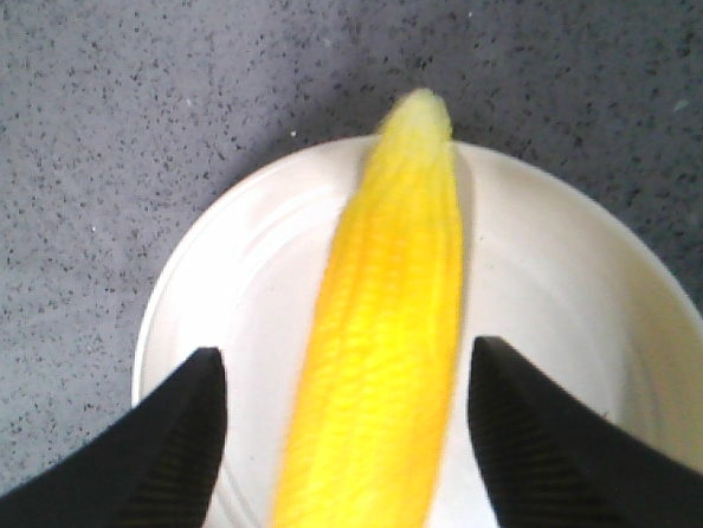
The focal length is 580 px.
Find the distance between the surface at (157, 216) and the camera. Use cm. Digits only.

22.8

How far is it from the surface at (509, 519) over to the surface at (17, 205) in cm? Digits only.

23.7

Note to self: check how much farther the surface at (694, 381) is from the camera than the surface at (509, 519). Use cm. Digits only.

5.7

